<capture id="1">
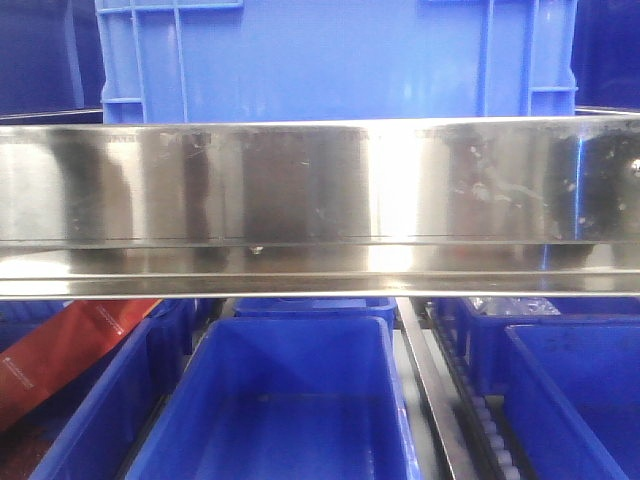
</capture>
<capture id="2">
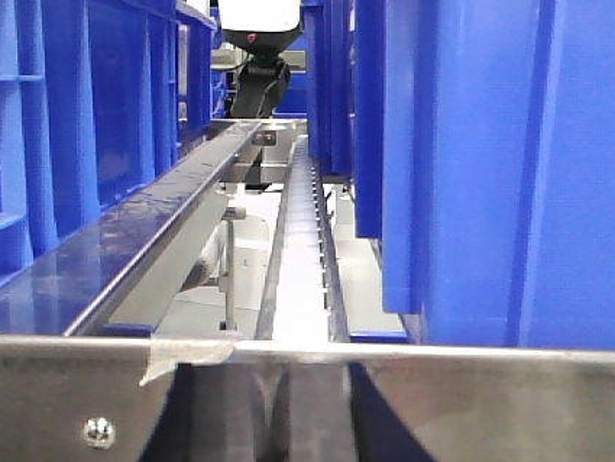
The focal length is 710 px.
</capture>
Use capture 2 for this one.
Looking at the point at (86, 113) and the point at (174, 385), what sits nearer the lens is the point at (174, 385).
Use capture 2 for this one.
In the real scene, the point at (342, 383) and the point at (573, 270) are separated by thirteen centimetres, point to point.
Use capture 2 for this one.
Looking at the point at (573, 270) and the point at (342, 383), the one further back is the point at (573, 270).
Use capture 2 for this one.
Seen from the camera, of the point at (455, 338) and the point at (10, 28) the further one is the point at (10, 28).
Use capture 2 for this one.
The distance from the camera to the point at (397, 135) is twenty-four centimetres.
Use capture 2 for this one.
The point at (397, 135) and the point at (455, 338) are seven centimetres apart.
